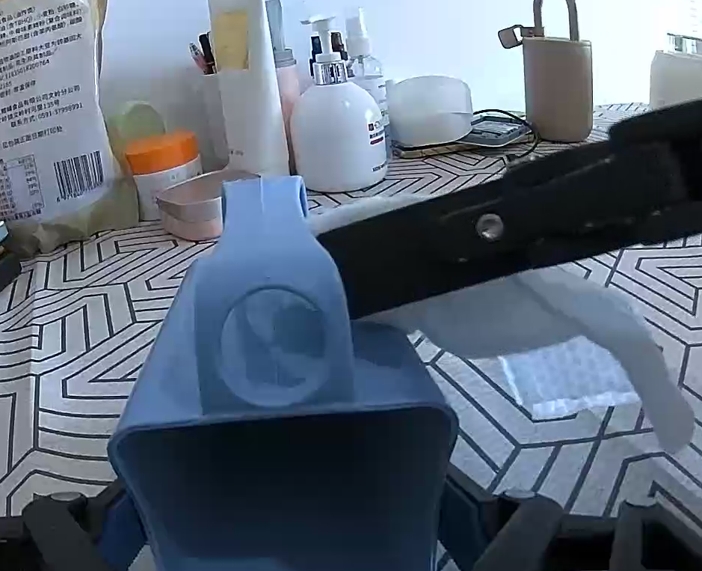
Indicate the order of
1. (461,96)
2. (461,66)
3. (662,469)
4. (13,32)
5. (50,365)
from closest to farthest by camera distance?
(662,469) < (50,365) < (13,32) < (461,96) < (461,66)

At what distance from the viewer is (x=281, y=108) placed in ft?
1.367

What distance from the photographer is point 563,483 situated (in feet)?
0.551

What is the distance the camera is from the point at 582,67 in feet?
1.672

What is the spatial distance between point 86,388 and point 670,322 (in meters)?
0.285

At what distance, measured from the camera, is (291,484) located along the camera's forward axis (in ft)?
0.330

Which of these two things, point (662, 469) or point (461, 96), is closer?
point (662, 469)

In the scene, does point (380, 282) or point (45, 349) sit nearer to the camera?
point (380, 282)

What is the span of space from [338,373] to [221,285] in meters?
0.024

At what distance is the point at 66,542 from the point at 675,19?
607mm

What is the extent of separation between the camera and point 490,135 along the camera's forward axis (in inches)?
19.74

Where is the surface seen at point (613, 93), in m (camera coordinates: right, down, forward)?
(0.401, -0.295, 0.743)

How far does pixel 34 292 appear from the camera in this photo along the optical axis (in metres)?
0.333

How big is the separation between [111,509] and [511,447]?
0.138 meters

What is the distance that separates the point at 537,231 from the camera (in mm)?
94

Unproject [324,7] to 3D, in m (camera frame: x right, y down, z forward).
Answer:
(-0.021, -0.300, 0.549)

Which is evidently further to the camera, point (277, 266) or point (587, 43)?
point (587, 43)

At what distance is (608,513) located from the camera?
153 millimetres

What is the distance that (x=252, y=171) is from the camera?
426 mm

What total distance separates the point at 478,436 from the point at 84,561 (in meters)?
0.151

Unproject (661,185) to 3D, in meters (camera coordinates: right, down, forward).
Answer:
(0.047, -0.016, 0.074)

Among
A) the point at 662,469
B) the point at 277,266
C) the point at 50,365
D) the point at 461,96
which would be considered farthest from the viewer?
the point at 461,96
